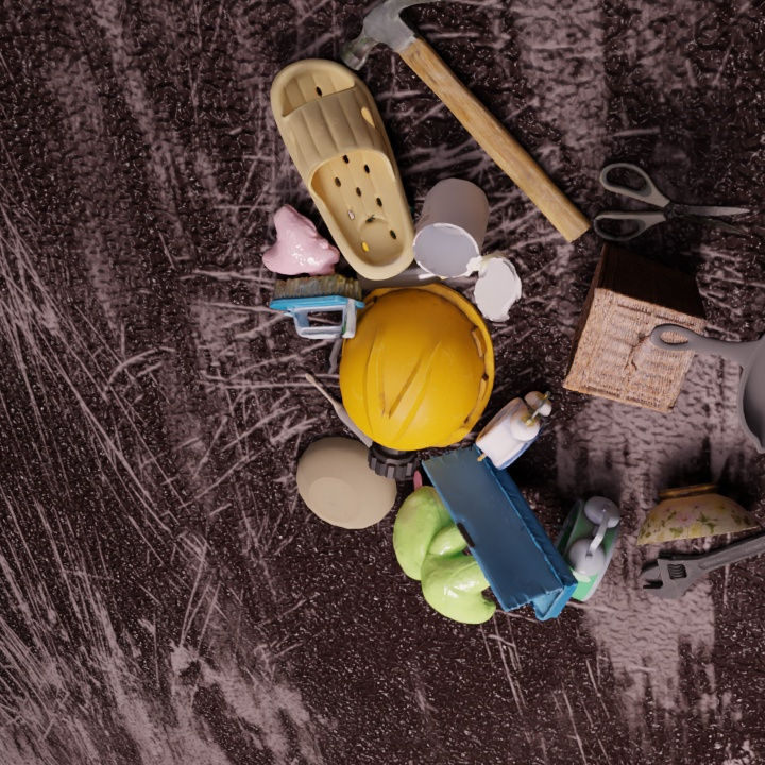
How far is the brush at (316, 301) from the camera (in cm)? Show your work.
Edges: (268, 306), (364, 306)
Physical span parallel to the image plane ≈ 12.0 cm
Span in the image = 364 - 268 = 96 px
Focal length ≈ 970 px
Depth = focal length · physical span / span in the image = 970 · 12.0 / 96 = 121.2 cm
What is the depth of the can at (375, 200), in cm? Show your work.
Edges: (369, 151), (369, 249)
Physical span parallel to the image plane ≈ 11.4 cm
Span in the image = 249 - 151 = 98 px
Depth = focal length · physical span / span in the image = 970 · 11.4 / 98 = 112.8 cm
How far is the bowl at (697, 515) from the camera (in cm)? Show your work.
Edges: (637, 541), (758, 525)
Physical span parallel to the image plane ≈ 15.1 cm
Span in the image = √((758 - 637)² + (541 - 525)²) = 122 px
Depth = focal length · physical span / span in the image = 970 · 15.1 / 122 = 120.1 cm
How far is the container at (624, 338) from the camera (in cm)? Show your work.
Edges: (662, 264), (617, 402)
Physical span parallel to the image plane ≈ 15.5 cm
Span in the image = √((662 - 617)² + (402 - 264)²) = 145 px
Depth = focal length · physical span / span in the image = 970 · 15.5 / 145 = 103.7 cm
